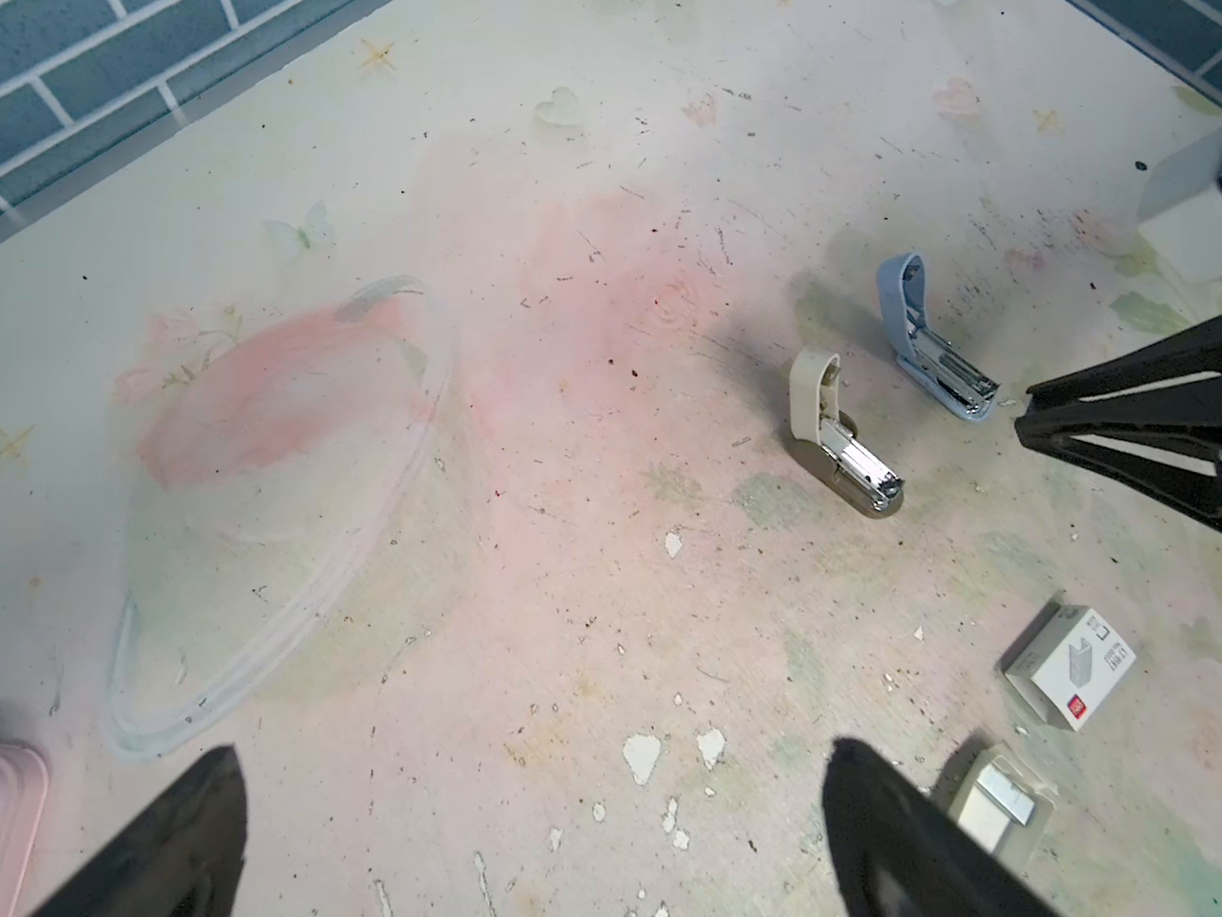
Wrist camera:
From one end to the other, the white box at (1077, 656) is roughly 2.3 in.
The distance from the camera to the white box at (1077, 656) comes out to 12.8 in.
